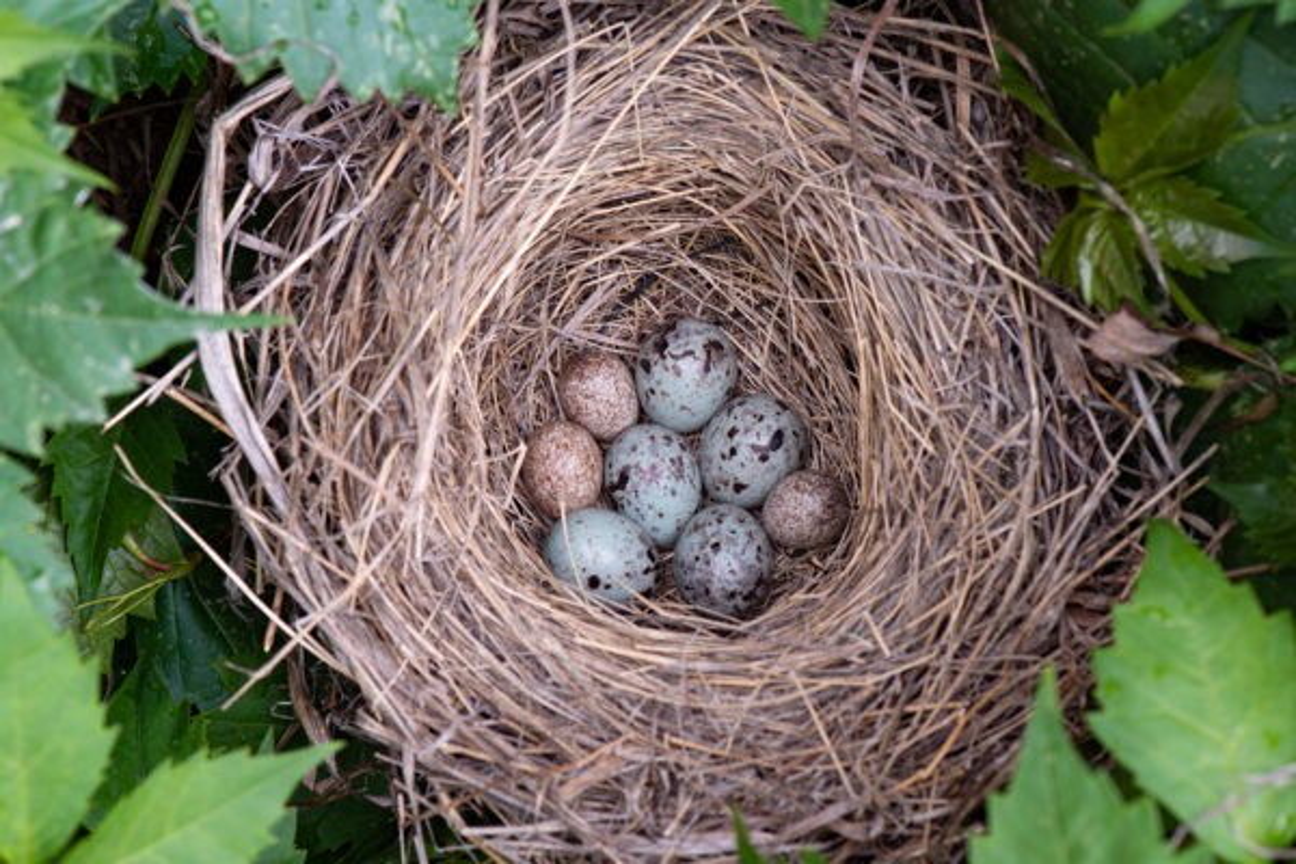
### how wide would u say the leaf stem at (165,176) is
0.003m

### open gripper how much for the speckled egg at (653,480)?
0.020m

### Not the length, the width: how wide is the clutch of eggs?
0.069m

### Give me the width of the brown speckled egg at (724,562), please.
0.021m

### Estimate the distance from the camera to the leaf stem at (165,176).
0.301m

